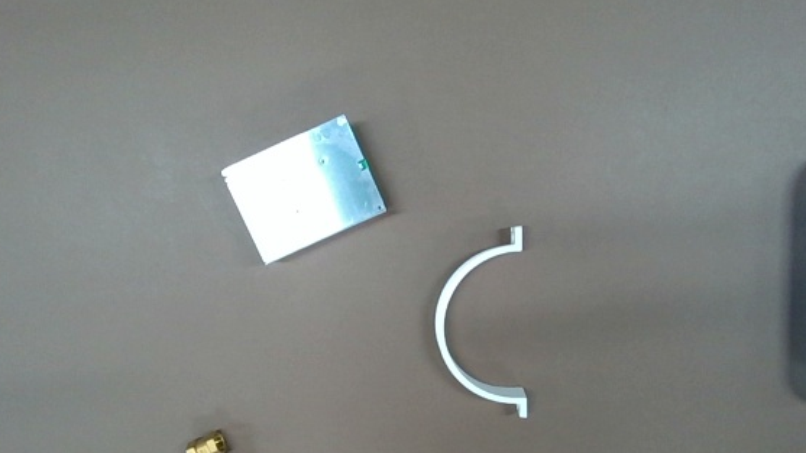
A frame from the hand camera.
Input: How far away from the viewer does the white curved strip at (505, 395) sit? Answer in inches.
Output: 23.1
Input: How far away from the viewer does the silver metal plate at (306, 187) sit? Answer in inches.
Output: 21.1
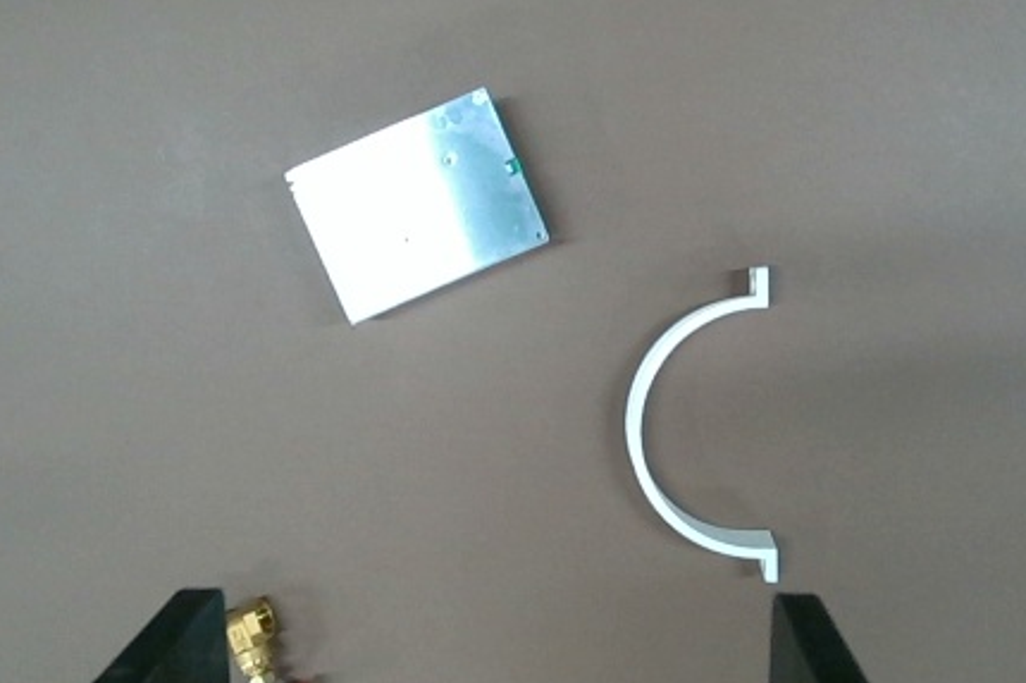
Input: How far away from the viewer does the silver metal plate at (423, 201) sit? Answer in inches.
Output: 21.6
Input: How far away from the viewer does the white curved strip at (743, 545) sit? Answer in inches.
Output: 23.1
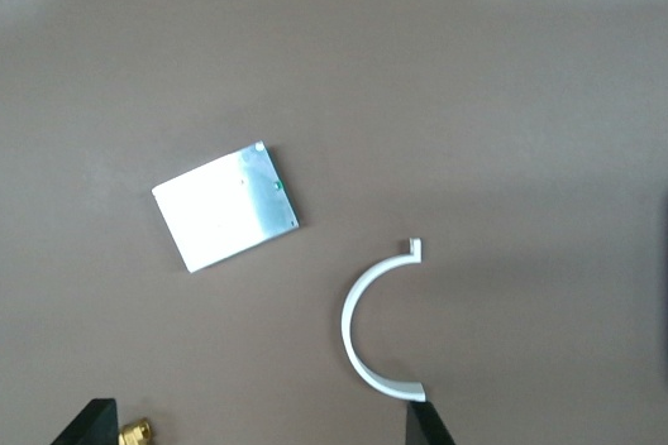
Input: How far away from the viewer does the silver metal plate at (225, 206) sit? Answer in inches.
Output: 20.7
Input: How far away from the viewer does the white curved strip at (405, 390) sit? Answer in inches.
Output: 22.3
